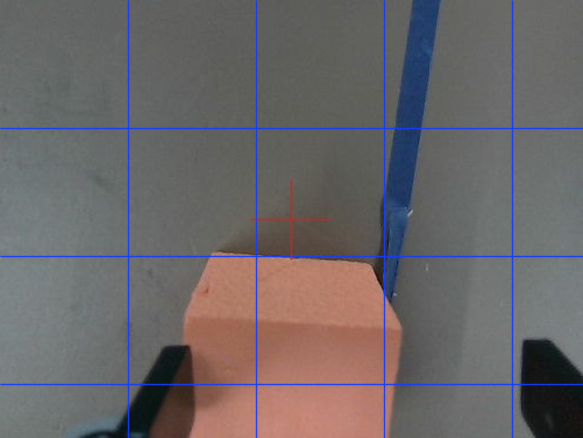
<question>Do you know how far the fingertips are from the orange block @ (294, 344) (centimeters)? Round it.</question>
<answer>3 cm</answer>
